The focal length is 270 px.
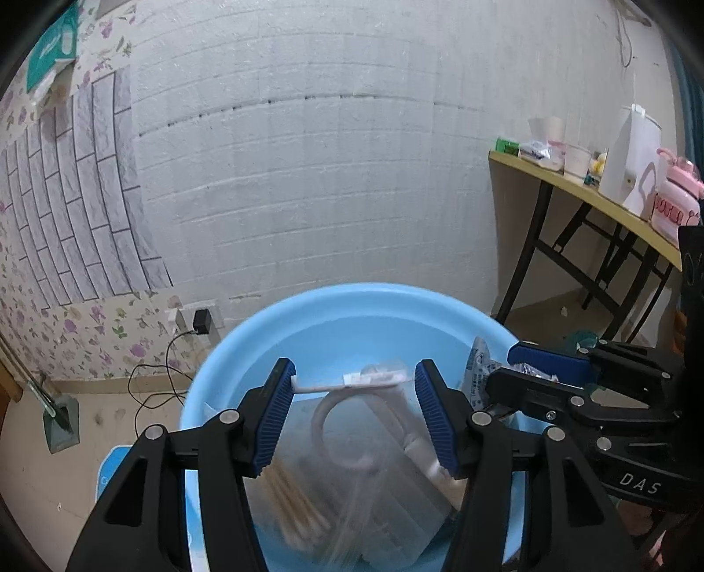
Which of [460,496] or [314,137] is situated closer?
[460,496]

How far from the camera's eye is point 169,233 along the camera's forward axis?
524 mm

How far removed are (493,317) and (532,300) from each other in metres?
0.275

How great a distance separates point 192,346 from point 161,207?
1.445 feet

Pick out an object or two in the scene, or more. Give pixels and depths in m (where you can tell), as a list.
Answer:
- white brick-patterned wall (352, 154): 0.546 m
- large light blue plastic basin (352, 308): 0.250 m
- white plastic hook (347, 383)
- yellow-topped side table (585, 193)

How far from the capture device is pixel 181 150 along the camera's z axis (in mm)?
427

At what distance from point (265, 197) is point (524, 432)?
60.8 centimetres

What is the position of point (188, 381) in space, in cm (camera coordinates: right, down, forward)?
(-59.0, 31.1, 80.0)

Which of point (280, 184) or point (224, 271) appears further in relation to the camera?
point (224, 271)

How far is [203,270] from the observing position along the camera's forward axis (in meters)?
0.609

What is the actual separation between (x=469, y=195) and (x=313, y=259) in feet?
1.547

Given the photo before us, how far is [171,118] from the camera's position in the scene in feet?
1.232

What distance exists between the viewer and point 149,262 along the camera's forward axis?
0.545 metres

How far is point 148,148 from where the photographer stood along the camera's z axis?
39.2cm

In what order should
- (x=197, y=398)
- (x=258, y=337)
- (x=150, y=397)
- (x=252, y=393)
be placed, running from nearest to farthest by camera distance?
(x=252, y=393), (x=197, y=398), (x=258, y=337), (x=150, y=397)

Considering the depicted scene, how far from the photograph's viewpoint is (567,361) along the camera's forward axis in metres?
0.111

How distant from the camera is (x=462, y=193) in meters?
0.672

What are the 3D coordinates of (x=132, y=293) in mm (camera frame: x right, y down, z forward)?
(-626, -2, 573)
